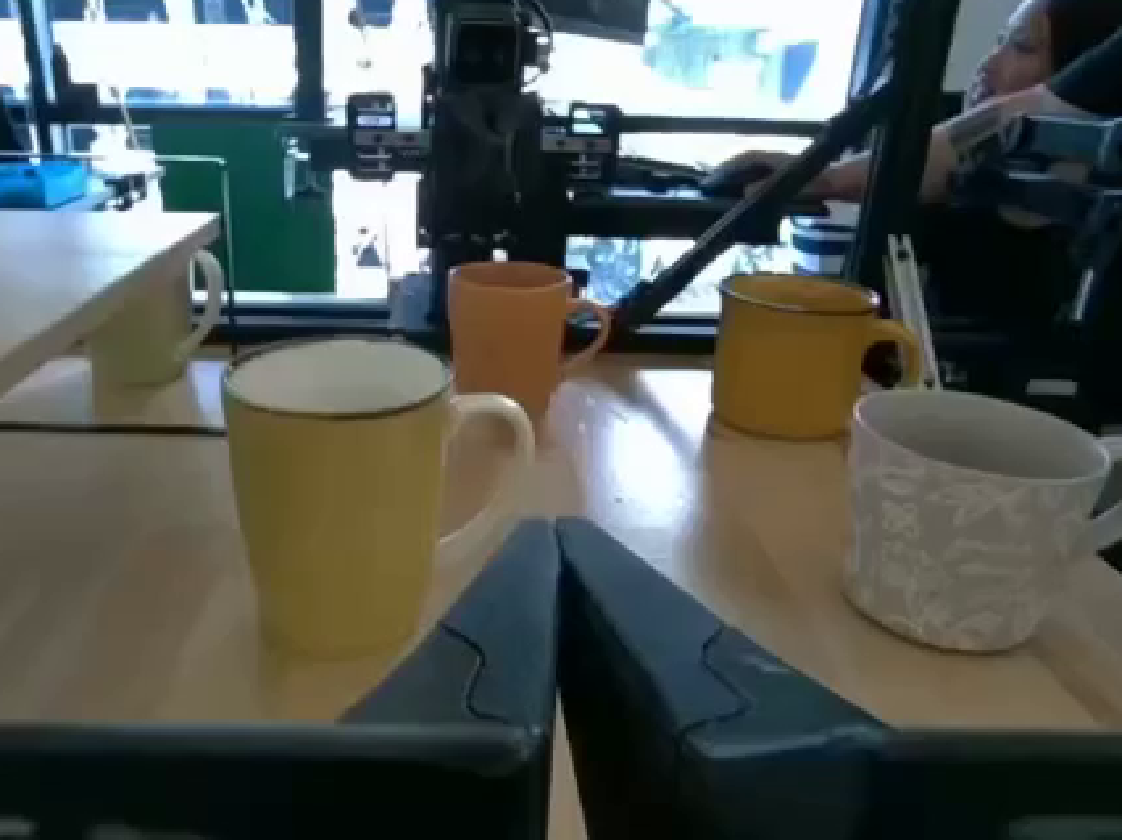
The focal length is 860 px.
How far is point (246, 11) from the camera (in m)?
3.24
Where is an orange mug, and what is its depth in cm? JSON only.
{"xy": [509, 296], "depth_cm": 58.4}
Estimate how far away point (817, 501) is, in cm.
51.7
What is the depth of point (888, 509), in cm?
37.6
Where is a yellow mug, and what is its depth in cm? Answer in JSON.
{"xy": [804, 325], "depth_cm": 56.8}
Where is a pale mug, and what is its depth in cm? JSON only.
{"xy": [967, 441], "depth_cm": 42.6}
